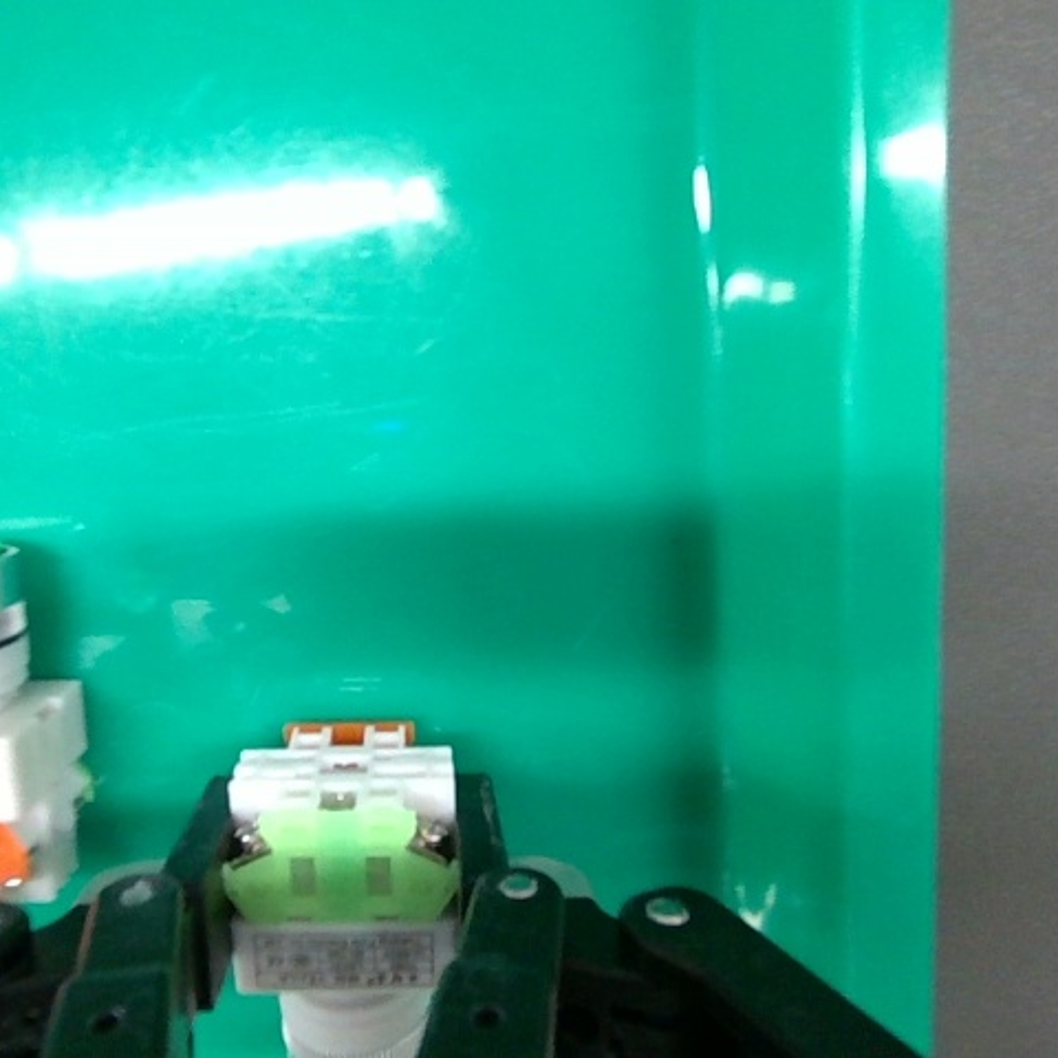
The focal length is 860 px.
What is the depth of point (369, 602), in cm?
16.1
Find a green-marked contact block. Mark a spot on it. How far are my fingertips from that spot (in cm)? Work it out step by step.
Where the fingertips would meet: at (352, 861), depth: about 16.4 cm
Green-marked contact block: at (344, 847), depth: about 13.1 cm
Ahead = object depth - fingertip depth = 13.1 - 16.4 = -3.3 cm
Right of the fingertips: about 0.1 cm
Down from the fingertips: about -1.5 cm
Total distance = sqrt(ahead^2 + right^2 + down^2) = sqrt((-3.3)^2 + 0.1^2 + (-1.5)^2) = 3.6 cm
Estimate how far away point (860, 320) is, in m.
0.13
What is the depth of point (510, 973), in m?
0.09
